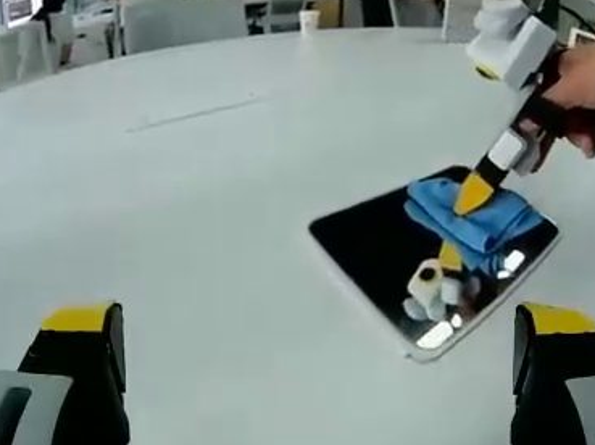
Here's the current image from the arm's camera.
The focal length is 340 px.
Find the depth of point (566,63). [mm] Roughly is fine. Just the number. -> 194
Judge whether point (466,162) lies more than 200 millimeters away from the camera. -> Yes
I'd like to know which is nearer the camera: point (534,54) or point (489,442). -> point (489,442)
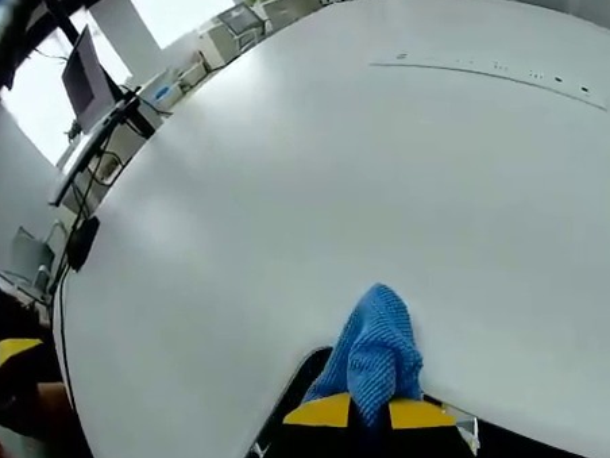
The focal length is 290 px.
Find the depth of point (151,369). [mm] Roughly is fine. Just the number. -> 185
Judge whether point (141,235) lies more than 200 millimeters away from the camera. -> Yes
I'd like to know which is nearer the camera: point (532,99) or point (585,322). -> point (585,322)
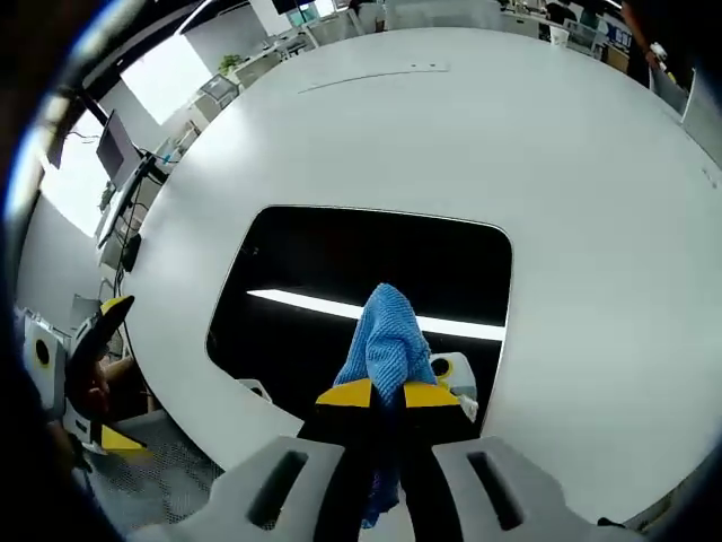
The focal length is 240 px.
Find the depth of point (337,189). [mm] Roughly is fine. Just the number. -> 202
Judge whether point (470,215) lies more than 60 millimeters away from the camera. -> Yes
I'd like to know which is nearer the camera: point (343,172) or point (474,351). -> point (474,351)
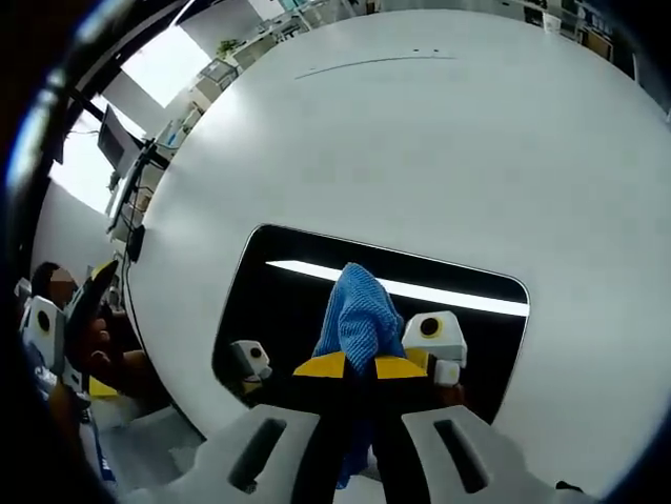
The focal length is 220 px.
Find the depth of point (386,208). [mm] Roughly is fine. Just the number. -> 157
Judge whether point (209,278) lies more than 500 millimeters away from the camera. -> No
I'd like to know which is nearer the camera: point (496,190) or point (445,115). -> point (496,190)
